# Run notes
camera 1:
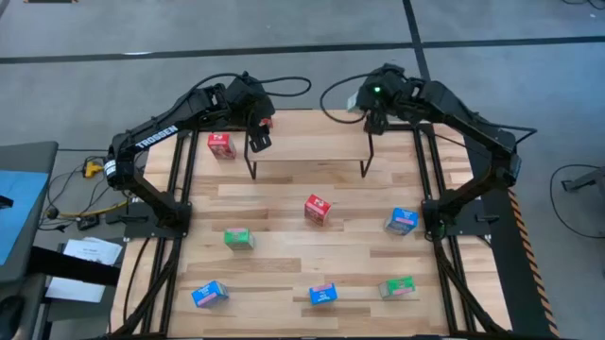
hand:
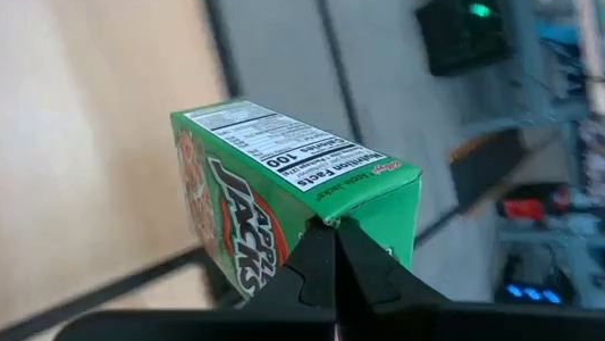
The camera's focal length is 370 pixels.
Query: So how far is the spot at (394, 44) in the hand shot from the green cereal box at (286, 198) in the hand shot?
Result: about 232.8 centimeters
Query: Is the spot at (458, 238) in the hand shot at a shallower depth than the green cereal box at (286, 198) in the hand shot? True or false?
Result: false
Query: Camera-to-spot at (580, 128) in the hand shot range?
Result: about 400.0 centimeters
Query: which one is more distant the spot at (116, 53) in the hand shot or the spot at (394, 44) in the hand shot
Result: the spot at (394, 44) in the hand shot
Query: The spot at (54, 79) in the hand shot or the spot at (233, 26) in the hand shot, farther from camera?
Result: the spot at (233, 26) in the hand shot
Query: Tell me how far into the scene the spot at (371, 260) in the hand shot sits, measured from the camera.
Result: about 7.7 centimeters
